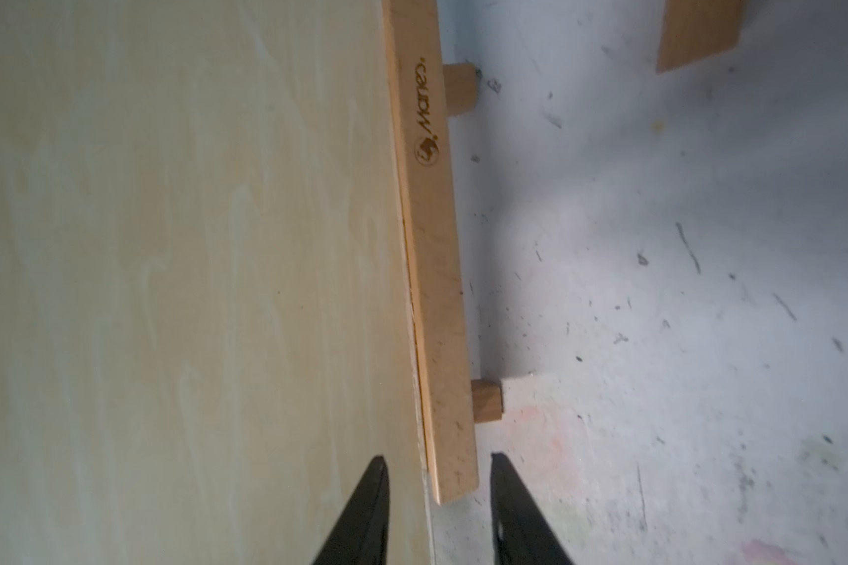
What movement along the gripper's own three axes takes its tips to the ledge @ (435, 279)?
0.1cm right; 2.7cm up; 6.0cm forward
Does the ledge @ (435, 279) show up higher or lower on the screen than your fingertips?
higher
